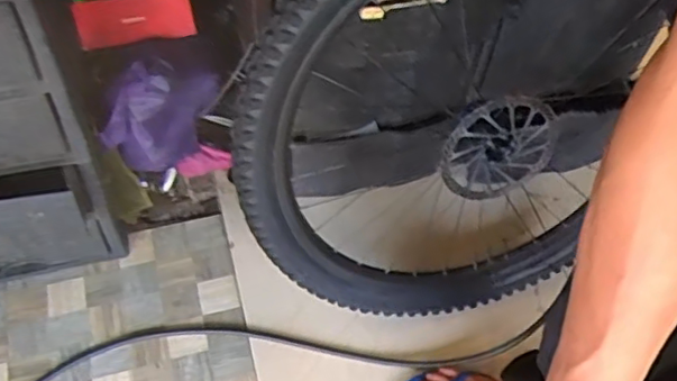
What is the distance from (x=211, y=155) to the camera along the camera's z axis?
51.48 inches

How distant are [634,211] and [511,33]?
694 millimetres

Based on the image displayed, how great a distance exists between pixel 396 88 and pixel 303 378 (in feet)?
1.673

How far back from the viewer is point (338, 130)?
1.134 m

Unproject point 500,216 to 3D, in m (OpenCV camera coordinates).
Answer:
(0.314, 0.050, 1.290)

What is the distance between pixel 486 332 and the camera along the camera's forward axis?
1166 millimetres

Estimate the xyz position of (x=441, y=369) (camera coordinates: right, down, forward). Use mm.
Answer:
(172, 298, 1106)

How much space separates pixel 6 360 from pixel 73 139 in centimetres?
42.3

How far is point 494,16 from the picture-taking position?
98.0 centimetres

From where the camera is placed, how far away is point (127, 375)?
110.6 cm

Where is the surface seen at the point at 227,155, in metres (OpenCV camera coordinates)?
(-0.220, -0.069, 1.314)

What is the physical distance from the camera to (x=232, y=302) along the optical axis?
1189 millimetres

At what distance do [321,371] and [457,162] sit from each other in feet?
1.447

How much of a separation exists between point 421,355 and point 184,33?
691 mm

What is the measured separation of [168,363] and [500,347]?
0.554 metres

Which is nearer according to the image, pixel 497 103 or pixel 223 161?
pixel 497 103

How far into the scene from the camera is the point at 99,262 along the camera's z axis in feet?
4.020

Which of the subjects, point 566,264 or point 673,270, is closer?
point 673,270

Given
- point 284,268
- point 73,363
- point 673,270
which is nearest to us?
point 673,270

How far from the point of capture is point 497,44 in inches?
41.05

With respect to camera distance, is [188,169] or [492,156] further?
[188,169]

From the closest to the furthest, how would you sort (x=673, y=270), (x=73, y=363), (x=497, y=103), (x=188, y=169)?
(x=673, y=270) → (x=497, y=103) → (x=73, y=363) → (x=188, y=169)

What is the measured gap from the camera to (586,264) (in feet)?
1.335
